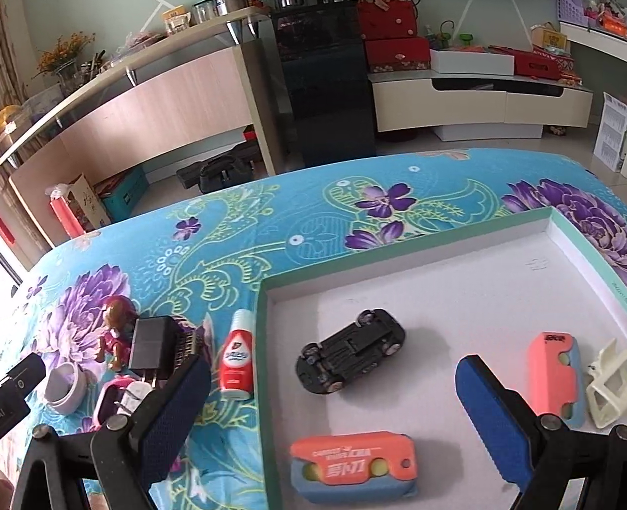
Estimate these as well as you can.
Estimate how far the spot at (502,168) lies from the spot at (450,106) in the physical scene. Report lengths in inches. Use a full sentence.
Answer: A string stretched from the spot at (450,106) to the spot at (502,168) would measure 40.8 inches.
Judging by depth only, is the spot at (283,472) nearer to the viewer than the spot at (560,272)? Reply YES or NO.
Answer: YES.
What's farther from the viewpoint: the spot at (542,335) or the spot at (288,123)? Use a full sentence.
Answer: Between the spot at (542,335) and the spot at (288,123), the one lying at greater depth is the spot at (288,123).
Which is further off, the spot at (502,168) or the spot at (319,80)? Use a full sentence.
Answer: Between the spot at (502,168) and the spot at (319,80), the more distant from the lens is the spot at (319,80).
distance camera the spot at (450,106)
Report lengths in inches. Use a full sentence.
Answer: In camera coordinates, the spot at (450,106) has a depth of 45.0 inches.
